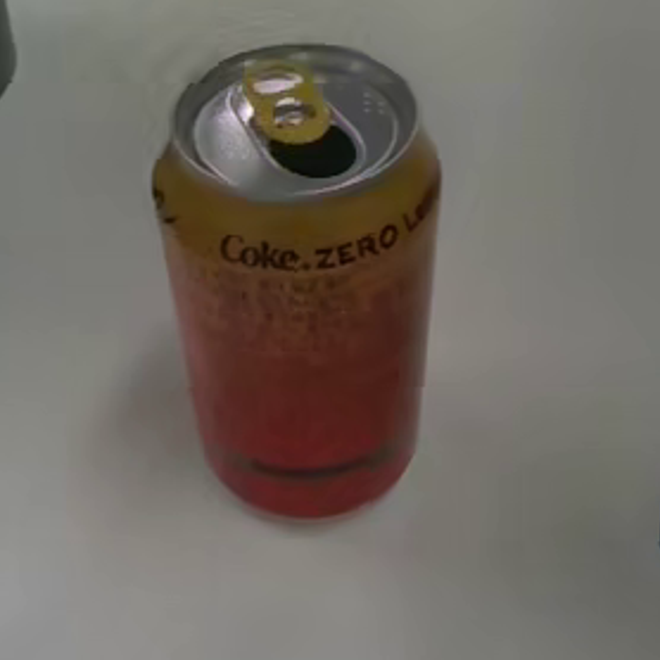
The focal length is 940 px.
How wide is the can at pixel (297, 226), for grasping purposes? about 6.1 centimetres
